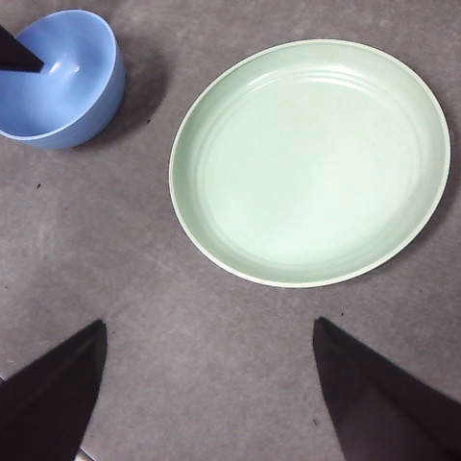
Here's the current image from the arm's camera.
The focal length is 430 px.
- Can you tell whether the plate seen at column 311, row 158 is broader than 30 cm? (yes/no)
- no
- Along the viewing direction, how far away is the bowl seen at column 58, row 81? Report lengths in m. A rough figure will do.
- The camera is 0.44 m from the bowl seen at column 58, row 81.
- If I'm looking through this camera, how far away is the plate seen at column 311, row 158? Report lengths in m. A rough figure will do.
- Somewhere near 0.34 m.
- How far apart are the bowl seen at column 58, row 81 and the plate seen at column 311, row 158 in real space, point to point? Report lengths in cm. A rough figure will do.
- Just about 27 cm.
